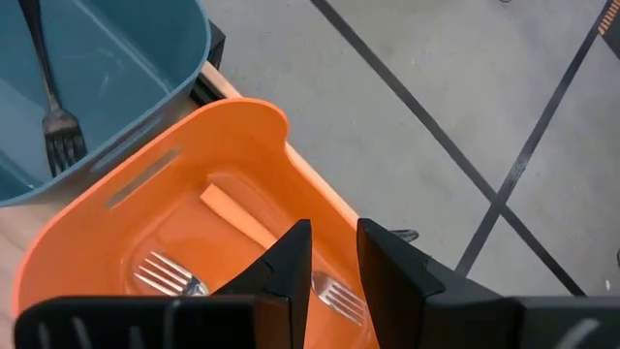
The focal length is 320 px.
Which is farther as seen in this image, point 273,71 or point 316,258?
point 273,71

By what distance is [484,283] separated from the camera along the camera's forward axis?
4.738 feet

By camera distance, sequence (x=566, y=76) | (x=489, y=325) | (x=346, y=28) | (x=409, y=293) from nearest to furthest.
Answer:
(x=489, y=325) → (x=409, y=293) → (x=346, y=28) → (x=566, y=76)

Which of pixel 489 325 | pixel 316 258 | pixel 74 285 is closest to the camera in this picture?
pixel 489 325

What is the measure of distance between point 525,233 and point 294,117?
133.0 cm

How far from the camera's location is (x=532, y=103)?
1.83m

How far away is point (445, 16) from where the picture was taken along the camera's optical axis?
1.71 meters

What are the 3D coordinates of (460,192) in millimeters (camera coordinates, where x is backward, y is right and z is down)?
(-1498, 734, 78)

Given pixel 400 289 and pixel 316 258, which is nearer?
pixel 400 289

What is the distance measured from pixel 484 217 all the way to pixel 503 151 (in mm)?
403

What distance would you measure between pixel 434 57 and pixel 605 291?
160.2 centimetres

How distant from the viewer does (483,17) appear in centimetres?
183.1

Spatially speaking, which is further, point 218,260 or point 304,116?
point 304,116

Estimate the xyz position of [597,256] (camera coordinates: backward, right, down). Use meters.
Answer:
(-1.759, 1.638, 0.453)

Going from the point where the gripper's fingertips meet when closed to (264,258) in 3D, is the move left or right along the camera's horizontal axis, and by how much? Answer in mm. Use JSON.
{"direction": "left", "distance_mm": 21}

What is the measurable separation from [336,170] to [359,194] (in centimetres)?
14.0

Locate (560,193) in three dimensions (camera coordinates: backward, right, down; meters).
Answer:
(-1.758, 1.431, 0.097)

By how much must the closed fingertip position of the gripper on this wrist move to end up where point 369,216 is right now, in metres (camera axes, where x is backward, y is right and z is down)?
(-1.186, 0.245, 0.148)

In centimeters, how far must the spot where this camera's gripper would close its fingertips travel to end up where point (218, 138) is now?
15.5

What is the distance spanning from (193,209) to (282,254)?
234 millimetres

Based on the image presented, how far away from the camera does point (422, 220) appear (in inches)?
54.64

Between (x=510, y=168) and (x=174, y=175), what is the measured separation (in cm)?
183.8

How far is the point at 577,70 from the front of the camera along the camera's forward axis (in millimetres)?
2071

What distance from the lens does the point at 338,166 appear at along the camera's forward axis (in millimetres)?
1291

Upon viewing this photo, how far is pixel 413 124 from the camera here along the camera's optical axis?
4.847 ft

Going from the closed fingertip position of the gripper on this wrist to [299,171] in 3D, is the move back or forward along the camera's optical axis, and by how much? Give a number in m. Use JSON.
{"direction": "forward", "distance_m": 0.149}

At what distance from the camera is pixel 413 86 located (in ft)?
5.00
